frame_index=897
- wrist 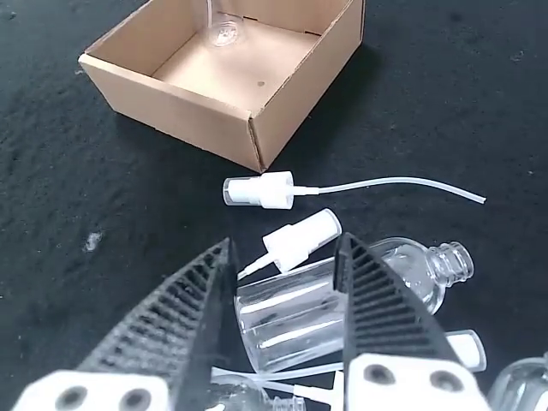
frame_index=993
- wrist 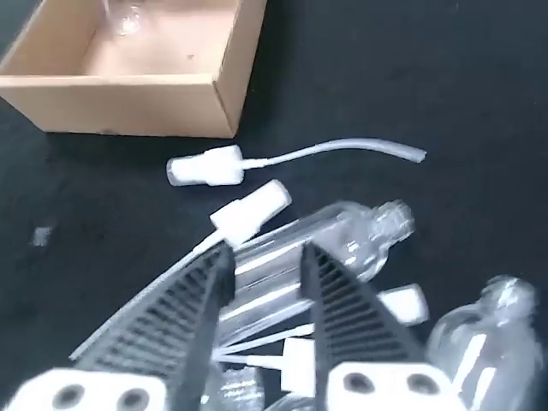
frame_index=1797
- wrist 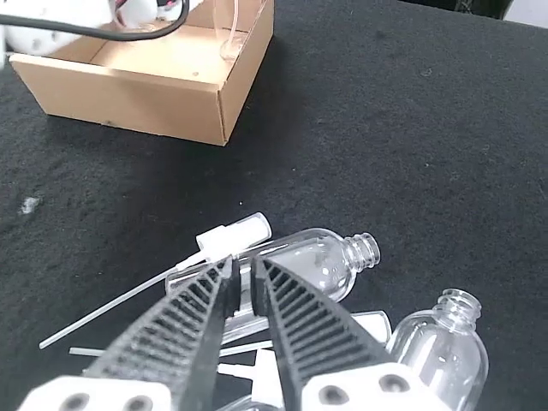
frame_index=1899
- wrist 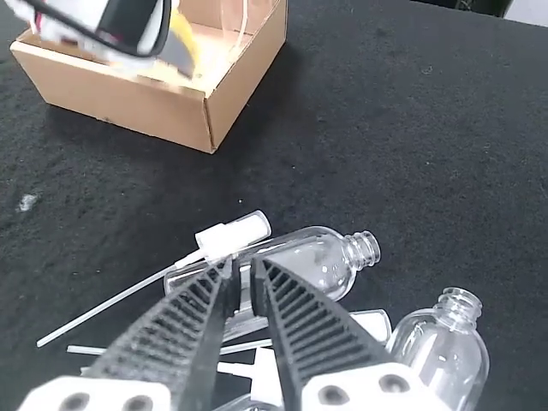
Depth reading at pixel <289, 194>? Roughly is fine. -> 25 centimetres.
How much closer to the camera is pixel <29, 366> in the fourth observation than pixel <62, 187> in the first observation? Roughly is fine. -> 9 centimetres.
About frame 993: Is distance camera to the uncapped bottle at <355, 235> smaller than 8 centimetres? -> No.
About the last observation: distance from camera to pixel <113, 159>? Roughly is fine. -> 27 centimetres.
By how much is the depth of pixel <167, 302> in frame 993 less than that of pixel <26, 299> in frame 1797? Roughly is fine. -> 12 centimetres.
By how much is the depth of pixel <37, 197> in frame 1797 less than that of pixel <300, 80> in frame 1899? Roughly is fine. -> 5 centimetres.
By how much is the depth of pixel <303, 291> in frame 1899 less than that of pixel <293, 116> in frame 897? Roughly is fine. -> 15 centimetres.
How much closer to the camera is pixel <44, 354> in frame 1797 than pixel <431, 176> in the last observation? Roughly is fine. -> 5 centimetres.
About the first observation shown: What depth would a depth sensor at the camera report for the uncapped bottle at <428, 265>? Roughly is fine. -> 19 centimetres.
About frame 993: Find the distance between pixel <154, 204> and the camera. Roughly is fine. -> 25 centimetres.
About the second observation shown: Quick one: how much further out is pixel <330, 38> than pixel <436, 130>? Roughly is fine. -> 5 centimetres.
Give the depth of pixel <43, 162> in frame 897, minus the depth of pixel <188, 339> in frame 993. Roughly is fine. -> 21 centimetres.
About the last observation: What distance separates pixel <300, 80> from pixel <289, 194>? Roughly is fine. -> 11 centimetres.
